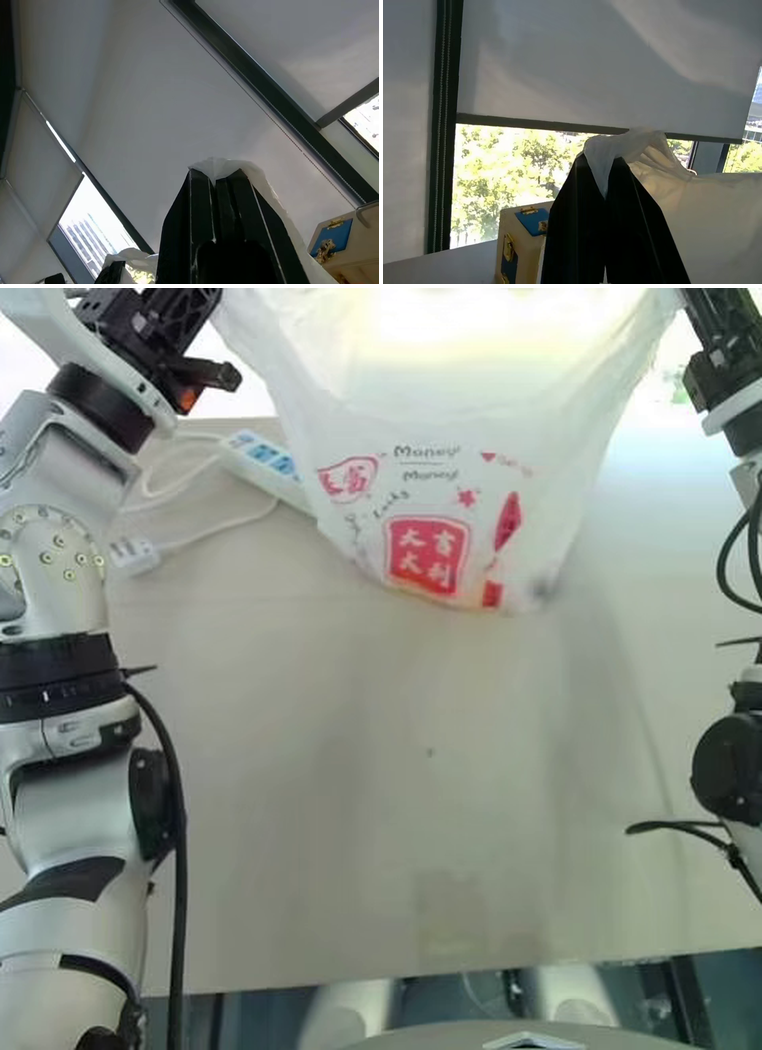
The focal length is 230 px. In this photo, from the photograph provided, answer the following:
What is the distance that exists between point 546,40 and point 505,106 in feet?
0.630

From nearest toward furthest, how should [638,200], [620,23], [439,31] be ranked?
[638,200] < [439,31] < [620,23]

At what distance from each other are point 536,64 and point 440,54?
21.1 cm

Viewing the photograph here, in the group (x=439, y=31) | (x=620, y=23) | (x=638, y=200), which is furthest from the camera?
(x=620, y=23)

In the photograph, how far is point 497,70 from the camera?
54.2cm

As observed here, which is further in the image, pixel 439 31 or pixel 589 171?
pixel 439 31

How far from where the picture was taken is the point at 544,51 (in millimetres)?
573

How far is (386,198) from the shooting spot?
1.609ft

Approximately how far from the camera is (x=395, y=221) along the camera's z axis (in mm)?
506

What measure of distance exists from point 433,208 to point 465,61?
0.350 metres

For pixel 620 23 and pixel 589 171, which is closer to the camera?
pixel 589 171

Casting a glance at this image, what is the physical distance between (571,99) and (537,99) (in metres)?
0.097

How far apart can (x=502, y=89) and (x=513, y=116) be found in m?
0.070

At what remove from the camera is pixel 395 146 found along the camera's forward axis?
0.479 m

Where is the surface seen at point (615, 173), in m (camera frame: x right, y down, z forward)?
(0.013, 0.009, 0.071)

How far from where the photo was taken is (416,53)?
465 mm

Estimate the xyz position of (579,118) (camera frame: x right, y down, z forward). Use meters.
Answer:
(0.018, -0.072, 0.678)

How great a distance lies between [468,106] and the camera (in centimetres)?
52.9

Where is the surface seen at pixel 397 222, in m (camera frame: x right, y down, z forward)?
(-0.390, 0.176, 0.508)

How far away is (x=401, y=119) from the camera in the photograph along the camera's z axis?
0.474m

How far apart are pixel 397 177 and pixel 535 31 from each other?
0.449 m

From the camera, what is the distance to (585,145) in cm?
8.7
